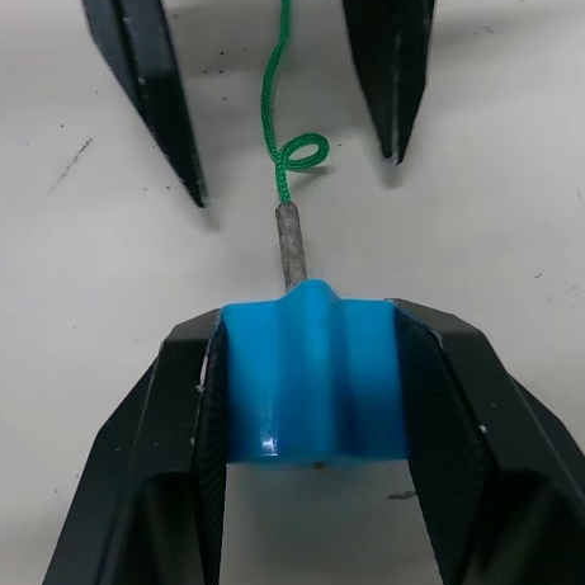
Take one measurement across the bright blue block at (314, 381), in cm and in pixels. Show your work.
True size ≈ 3.1 cm
Edges: (311, 281), (318, 463)
Apparent size = √((318 - 311)² + (463 - 281)²) = 182 px
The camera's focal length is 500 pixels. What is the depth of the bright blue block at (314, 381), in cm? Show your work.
Distance from the camera = focal length · true size / apparent size = 500 · 3.1 / 182 = 8.5 cm
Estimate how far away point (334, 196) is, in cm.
12.8
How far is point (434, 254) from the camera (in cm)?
12.0
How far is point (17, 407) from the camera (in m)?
0.11
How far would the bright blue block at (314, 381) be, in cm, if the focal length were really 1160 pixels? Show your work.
Distance from the camera = focal length · true size / apparent size = 1160 · 3.1 / 182 = 19.8 cm
